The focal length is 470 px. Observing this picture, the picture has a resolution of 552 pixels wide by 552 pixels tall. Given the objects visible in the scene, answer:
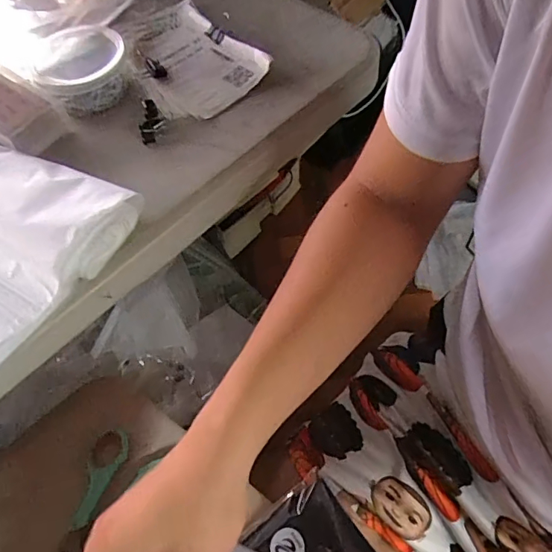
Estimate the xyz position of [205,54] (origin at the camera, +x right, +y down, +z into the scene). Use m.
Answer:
(-0.077, -0.244, 0.520)

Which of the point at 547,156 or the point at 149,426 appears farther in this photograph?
the point at 149,426

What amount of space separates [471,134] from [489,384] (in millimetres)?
191

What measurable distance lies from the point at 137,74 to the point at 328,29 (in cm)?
21.9

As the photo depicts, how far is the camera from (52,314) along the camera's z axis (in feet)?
1.153

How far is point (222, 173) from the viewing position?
423 millimetres

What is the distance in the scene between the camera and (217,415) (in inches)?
10.31

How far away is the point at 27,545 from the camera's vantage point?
1.099ft

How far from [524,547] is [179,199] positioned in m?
0.433

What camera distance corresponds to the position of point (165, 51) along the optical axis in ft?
1.719

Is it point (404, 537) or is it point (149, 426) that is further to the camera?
point (404, 537)

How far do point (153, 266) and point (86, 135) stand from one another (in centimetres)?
15.7

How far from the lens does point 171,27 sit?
549 millimetres

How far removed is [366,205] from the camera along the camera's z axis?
32.7cm

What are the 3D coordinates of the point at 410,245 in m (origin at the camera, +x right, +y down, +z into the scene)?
(0.099, -0.022, 0.344)

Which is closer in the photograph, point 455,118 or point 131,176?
point 455,118

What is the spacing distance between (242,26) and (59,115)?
0.719 ft

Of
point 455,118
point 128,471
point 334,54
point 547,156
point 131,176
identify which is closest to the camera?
point 547,156

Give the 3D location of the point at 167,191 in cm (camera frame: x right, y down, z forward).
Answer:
(-9.4, -7.3, 40.9)

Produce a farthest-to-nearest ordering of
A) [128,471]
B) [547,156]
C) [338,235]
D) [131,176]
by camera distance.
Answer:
[131,176], [128,471], [338,235], [547,156]

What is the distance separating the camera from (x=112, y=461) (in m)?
0.362

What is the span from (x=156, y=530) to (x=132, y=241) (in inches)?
8.89

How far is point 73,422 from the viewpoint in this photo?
37.8 cm
